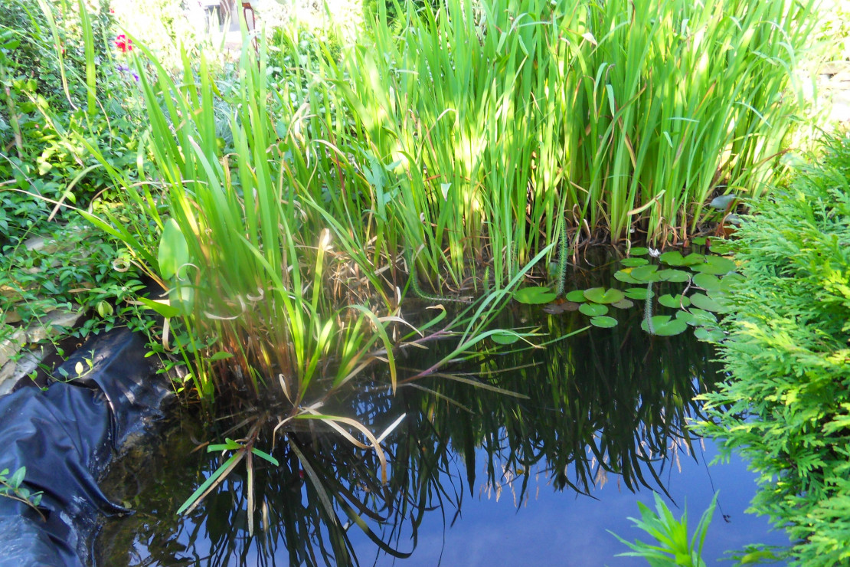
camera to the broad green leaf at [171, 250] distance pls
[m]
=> It's 1.699m away.
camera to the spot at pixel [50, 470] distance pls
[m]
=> It's 2.231m away.
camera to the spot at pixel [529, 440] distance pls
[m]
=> It's 2.505m away.
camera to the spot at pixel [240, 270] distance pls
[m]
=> It's 2.397m away.
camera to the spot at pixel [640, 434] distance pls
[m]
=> It's 2.456m away.
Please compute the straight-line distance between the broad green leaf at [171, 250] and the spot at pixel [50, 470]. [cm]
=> It comes to 105.4cm.
